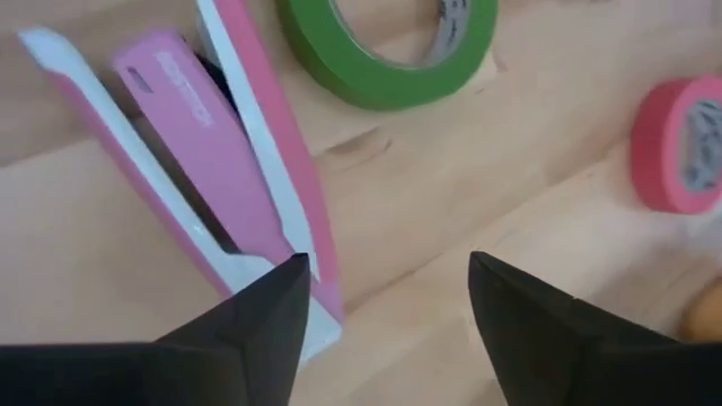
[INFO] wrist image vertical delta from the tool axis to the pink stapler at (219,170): up: 0.6 in
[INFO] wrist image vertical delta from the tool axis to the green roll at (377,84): up: 1.9 in
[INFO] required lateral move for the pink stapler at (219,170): left
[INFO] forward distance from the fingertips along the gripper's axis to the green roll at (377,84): 3.9 in
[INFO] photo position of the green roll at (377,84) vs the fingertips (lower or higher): higher
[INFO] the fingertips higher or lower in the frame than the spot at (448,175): lower
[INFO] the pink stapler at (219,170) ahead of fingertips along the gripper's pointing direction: 2.0 in
